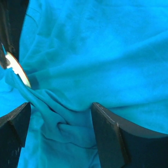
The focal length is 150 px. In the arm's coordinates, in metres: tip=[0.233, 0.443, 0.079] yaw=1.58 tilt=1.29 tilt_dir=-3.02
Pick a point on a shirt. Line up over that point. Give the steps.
Shirt: pixel (68, 119)
Going straight down, the gripper lands at: (59, 106)
Error right in the picture ≈ 0.006 m
Error up in the picture ≈ -0.013 m
Picture right, in the arm's axes = (cos(yaw), sin(yaw)) = (cos(1.58), sin(1.58)) = (-0.009, 1.000)
Picture up, in the arm's axes = (-sin(yaw), cos(yaw)) = (-1.000, -0.009)
Move = error right · picture right + error up · picture up = 0.006 · (-0.009, 1.000) + (-0.013) · (-1.000, -0.009) = (0.013, 0.006) m
New position = tip + move = (0.233, 0.443) + (0.013, 0.006) = (0.246, 0.449) m
Distance to move = √(0.013² + 0.006²) = 0.014 m
Lined up before moving (within 0.02 m)? 0.014 < 0.02, so yes
